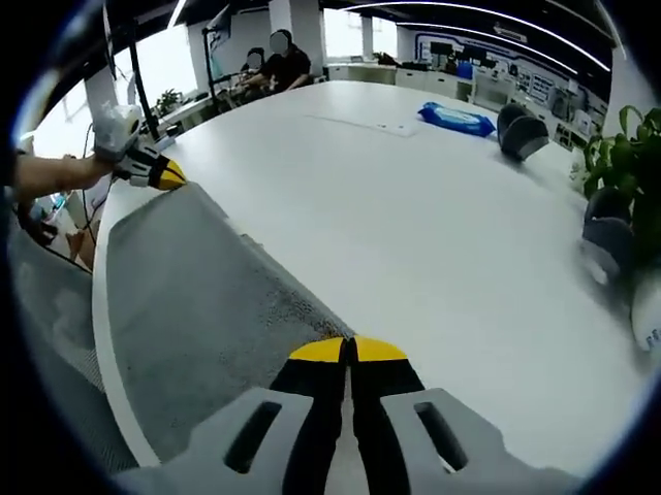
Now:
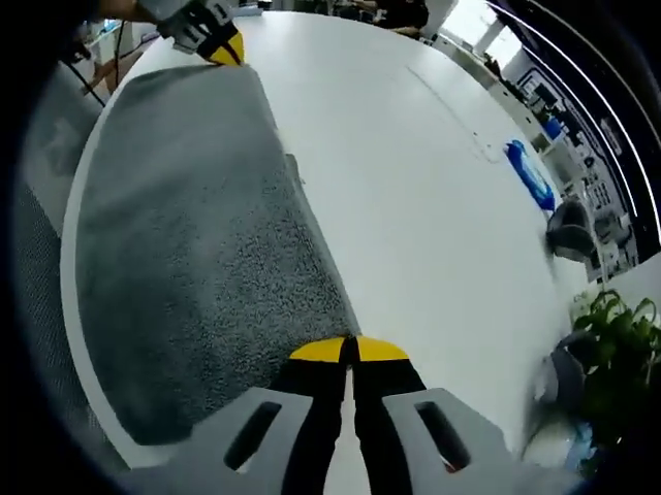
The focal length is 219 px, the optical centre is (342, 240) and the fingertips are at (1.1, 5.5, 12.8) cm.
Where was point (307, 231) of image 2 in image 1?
[279, 280]
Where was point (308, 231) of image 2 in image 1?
[280, 280]
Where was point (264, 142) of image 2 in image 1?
[221, 234]
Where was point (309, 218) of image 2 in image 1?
[276, 269]
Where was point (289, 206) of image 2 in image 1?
[258, 270]
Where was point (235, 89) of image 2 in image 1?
[189, 203]
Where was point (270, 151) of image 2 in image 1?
[228, 239]
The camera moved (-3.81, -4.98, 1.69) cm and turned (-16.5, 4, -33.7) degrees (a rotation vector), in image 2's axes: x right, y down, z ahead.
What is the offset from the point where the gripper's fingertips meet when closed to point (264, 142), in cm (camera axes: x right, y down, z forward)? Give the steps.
In image 1: (221, 234)
Lens distortion: noticeable, but triangulation still works here
With the camera's turn undone = (221, 234) rotated by (16.5, -4, 33.7) degrees = (234, 87)
Disparity in y = 87 - 142 = -55 px
Pixels from centre = 87 - 240 = -153 px
Depth = (focal length × move down - pixels from centre × move ahead) / disparity = (219 × (-4.98) - (-153) × 1.69) / (-55) = (-1090.62 - (-258.57)) / (-55) = -832.05 / (-55) = 15.1 cm
Right of the camera ≈ -6.1 cm
Down from the camera ≈ -7.7 cm
Offset = (right, down, depth) - fingertips = (-6.1, -7.7, 15.1) - (1.1, 5.5, 12.8) = (-7.2, -13.2, 2.3) cm
Would the fingertips close on that exact spot? no
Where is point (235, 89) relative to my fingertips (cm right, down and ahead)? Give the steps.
In image 1: (189, 203)
Lens distortion: too large to triangulate
Depth ≈ 16.2 cm
Right of the camera ≈ -10.8 cm
Down from the camera ≈ -15.4 cm
Offset = (right, down, depth) - fingertips = (-10.8, -15.4, 16.2) - (1.1, 5.5, 12.8) = (-11.9, -20.9, 3.4) cm
Would the fingertips close on that exact spot? no
